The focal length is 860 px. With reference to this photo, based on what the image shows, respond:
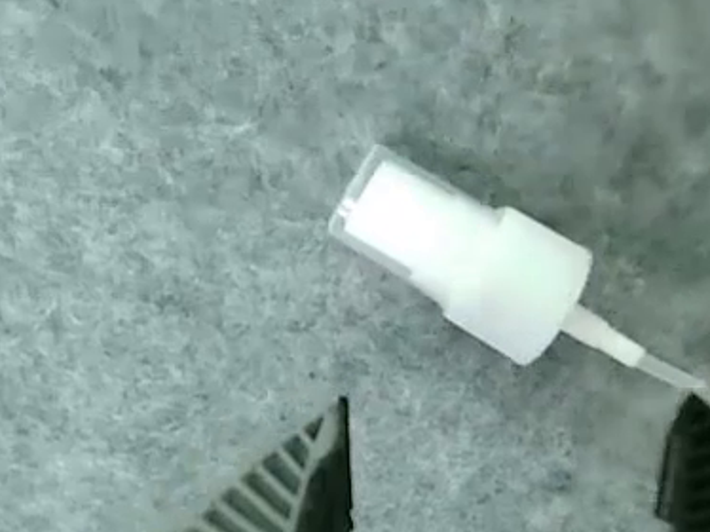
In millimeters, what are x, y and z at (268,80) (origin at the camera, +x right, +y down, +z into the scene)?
(-14, -30, 148)

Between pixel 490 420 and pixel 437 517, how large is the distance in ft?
0.081

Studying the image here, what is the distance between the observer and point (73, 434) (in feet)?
0.541

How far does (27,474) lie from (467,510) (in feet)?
0.277

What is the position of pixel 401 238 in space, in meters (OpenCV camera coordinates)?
(0.007, -0.004, 0.137)

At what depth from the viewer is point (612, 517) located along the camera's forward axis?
0.167 m

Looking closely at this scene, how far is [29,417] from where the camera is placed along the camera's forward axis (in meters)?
0.162

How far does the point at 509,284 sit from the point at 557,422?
0.146ft

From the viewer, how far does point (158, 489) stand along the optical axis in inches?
6.67

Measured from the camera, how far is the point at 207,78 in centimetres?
14.8

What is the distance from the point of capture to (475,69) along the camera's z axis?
14.3cm

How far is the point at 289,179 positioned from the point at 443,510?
0.073m

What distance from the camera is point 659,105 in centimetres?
14.1

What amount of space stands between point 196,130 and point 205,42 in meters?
0.014

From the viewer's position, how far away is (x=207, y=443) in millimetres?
169

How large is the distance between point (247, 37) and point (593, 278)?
7.2cm

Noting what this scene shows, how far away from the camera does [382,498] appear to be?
0.171 meters

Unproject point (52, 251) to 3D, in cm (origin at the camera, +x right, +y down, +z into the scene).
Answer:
(-5.1, -0.2, 15.4)
